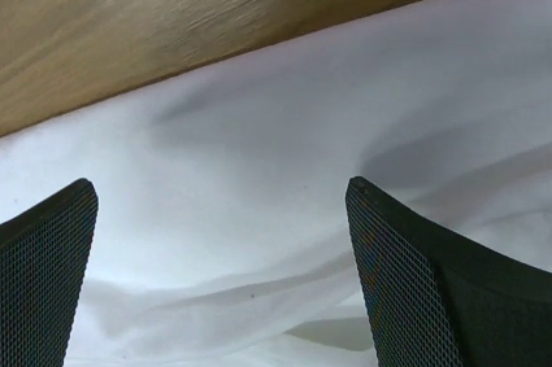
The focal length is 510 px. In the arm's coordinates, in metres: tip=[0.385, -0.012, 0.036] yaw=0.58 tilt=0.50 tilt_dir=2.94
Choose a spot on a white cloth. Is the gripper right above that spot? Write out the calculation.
White cloth: at (490, 104)
Going straight down, the gripper lands at: (243, 149)
Offset right in the picture: about 0.068 m
Offset up in the picture: about 0.029 m
Picture right, in the arm's axes = (cos(yaw), sin(yaw)) = (cos(0.58), sin(0.58)) = (0.836, 0.548)
Picture up, in the arm's axes = (-sin(yaw), cos(yaw)) = (-0.548, 0.836)
Move = offset right * picture right + offset up * picture up = 0.068 * (0.836, 0.548) + 0.029 * (-0.548, 0.836) = (0.041, 0.062) m
Goal = tip + move = (0.385, -0.012) + (0.041, 0.062) = (0.426, 0.050) m
Length of the move = sqrt(0.041^2 + 0.062^2) = 0.074 m
Lined up (within 0.02 m)? 0.074 >= 0.02, so no
